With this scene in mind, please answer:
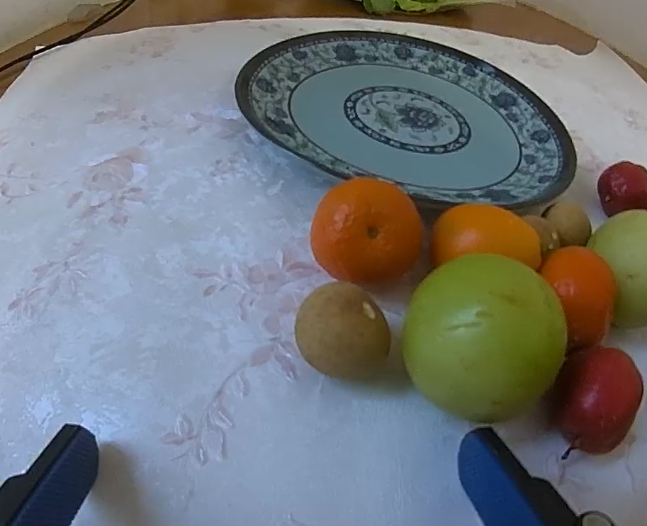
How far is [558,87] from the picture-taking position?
0.294 metres

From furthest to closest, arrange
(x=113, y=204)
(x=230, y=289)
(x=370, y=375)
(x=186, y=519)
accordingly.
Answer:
1. (x=113, y=204)
2. (x=230, y=289)
3. (x=370, y=375)
4. (x=186, y=519)

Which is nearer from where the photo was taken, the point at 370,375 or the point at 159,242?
the point at 370,375

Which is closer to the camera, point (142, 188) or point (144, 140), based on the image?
point (142, 188)

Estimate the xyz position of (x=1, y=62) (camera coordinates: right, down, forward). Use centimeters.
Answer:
(-30.8, -21.2, 30.9)

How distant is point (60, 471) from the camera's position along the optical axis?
75 millimetres

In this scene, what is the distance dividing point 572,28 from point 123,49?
0.585m

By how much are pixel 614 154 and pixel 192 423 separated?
29.1 cm

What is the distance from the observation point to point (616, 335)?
143 millimetres

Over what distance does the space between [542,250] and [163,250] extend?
13.3 cm

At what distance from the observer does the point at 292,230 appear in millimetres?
160

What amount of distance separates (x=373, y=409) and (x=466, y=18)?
0.443m

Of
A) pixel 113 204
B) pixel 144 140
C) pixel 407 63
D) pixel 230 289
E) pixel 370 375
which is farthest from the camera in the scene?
pixel 407 63

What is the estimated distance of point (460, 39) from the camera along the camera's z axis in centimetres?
33.5

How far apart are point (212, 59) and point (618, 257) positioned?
0.259 meters

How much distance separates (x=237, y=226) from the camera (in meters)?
0.159

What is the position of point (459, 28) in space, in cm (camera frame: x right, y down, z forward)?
(13.6, -22.9, 36.4)

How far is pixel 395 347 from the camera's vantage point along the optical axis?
0.131 meters

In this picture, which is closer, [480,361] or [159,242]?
[480,361]

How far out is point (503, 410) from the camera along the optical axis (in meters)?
0.098

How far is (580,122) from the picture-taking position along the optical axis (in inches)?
10.15

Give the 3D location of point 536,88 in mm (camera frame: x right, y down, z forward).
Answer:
(164, -135, 283)

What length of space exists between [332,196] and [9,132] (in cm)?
21.1
